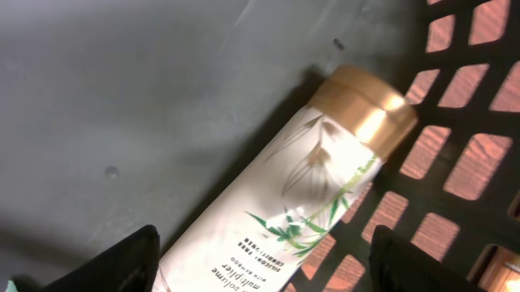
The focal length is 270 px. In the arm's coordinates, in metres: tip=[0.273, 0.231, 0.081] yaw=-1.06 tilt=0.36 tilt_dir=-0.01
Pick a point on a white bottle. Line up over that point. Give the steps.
White bottle: pixel (242, 248)
Spot straight below the gripper: (237, 181)
Error right in the image: about -0.001 m
Error up in the image: about -0.026 m
Image right, in the arm's axes = (cos(yaw), sin(yaw)) = (cos(-1.06), sin(-1.06)) = (0.489, -0.872)
Image up, in the arm's axes = (-sin(yaw), cos(yaw)) = (0.872, 0.489)
Move = error right * image right + error up * image up = -0.001 * (0.489, -0.872) + (-0.026) * (0.872, 0.489) = (-0.023, -0.012) m
New position = tip + move = (0.273, 0.231) + (-0.023, -0.012) = (0.250, 0.219) m
Distance to move = sqrt((-0.023)^2 + (-0.012)^2) = 0.026 m
Lined up before moving (within 0.02 m)? 0.026 >= 0.02, so no
